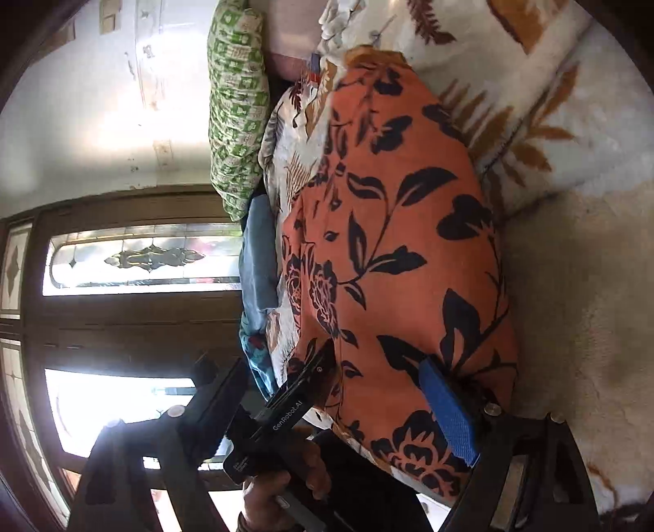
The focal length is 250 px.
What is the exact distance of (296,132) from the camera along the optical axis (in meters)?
0.439

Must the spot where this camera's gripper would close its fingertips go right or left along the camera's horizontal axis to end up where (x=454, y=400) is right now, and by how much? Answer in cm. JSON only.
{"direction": "right", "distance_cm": 4.5}

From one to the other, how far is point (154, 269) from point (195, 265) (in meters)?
0.223

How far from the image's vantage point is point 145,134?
0.754m

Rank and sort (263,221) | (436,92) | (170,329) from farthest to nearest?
(170,329) > (263,221) > (436,92)

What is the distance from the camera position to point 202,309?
43.21 inches

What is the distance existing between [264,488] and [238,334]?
1059 mm

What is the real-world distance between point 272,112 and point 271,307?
0.469m

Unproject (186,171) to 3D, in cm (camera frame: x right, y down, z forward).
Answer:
(-81.2, -65.2, 111.9)

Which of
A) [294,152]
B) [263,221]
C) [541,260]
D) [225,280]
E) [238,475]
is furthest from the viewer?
[225,280]

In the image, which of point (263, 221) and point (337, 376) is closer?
point (337, 376)

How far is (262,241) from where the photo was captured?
606 mm

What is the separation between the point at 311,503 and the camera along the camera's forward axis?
7.45 inches

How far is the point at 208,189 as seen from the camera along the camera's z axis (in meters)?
1.167

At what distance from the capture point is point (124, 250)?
96.0 cm

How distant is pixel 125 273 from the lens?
3.120ft

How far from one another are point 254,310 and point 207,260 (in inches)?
26.30

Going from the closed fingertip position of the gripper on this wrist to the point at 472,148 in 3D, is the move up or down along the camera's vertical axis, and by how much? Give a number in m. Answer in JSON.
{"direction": "up", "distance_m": 0.114}

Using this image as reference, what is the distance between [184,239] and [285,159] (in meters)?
0.872

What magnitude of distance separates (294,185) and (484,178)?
0.402m

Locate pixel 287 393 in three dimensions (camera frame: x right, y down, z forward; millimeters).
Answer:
(-40, 93, 208)

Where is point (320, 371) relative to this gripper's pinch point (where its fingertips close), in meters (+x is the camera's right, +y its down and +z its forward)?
(-0.012, 0.039, 0.092)

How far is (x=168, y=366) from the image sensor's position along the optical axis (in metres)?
0.975

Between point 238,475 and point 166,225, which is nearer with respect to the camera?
point 238,475

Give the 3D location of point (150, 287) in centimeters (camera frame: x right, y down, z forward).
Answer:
(-89.3, -0.5, 100.2)

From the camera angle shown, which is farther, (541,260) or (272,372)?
(272,372)

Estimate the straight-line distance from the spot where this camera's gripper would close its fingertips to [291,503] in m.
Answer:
0.190
